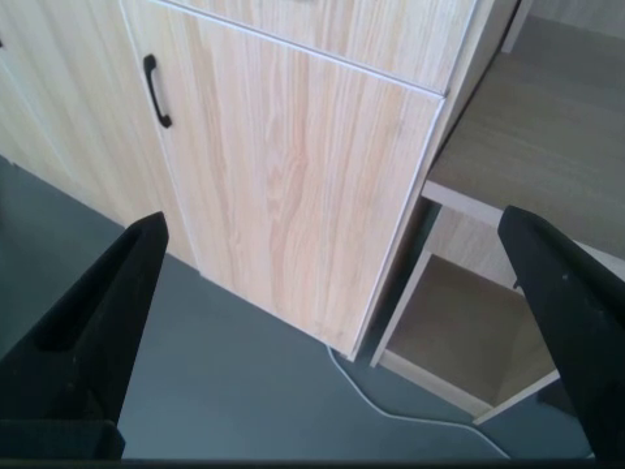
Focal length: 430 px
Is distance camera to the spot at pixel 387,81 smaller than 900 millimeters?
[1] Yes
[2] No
[1]
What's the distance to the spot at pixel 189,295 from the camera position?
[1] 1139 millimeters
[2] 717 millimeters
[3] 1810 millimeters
[1]
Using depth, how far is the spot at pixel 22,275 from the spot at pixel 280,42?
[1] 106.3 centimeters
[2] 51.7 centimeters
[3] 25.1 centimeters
[1]
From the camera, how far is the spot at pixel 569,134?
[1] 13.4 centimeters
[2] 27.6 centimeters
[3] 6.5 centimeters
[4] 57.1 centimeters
[4]
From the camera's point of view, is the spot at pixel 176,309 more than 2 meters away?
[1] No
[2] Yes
[1]
